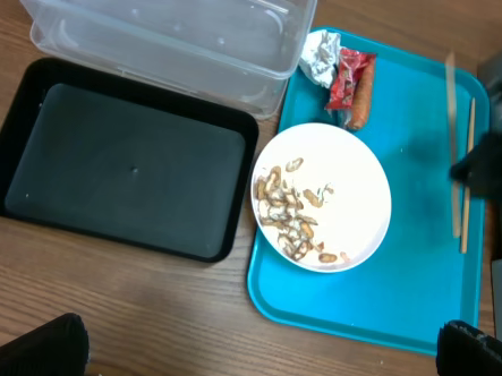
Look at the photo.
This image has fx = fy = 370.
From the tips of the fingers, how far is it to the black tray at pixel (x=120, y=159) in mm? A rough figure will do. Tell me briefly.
396 millimeters in a straight line.
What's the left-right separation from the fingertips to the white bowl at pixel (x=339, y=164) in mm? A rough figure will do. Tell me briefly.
97 millimeters to the right, approximately.
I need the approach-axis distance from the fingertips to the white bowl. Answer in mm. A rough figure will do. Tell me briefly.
380 millimeters forward.
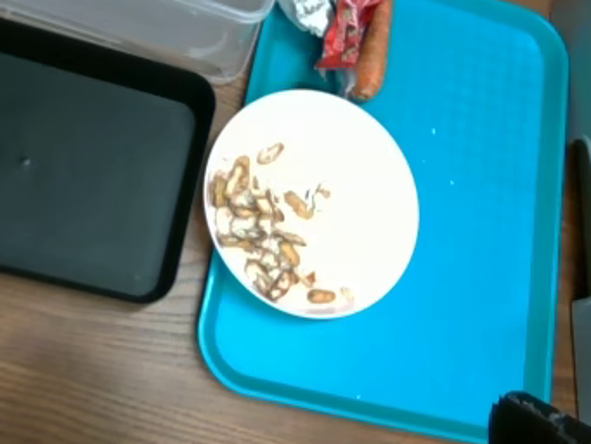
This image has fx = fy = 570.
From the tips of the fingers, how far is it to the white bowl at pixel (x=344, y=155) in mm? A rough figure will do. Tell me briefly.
404 millimeters in a straight line.
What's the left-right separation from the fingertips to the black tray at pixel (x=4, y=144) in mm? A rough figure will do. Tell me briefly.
172 millimeters to the left, approximately.
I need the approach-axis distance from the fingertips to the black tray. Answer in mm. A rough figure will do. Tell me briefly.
349 millimeters forward.
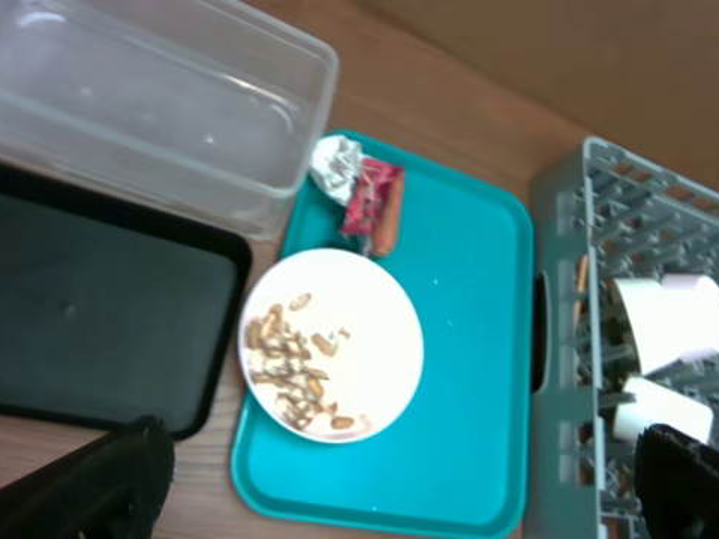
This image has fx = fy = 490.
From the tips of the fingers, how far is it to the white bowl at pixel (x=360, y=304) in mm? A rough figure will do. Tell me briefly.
410 millimeters in a straight line.
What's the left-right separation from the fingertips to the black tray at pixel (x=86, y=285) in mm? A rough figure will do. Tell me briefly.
278 millimeters to the left, approximately.
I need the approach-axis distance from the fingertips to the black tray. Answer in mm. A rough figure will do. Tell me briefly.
300 millimeters forward.
